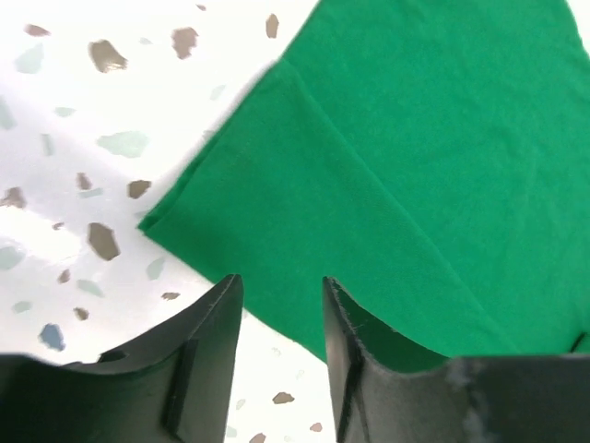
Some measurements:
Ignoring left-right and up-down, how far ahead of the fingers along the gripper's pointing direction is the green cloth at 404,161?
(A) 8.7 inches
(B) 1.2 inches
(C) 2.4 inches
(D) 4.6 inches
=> D
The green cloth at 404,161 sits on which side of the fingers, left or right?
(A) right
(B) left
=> A
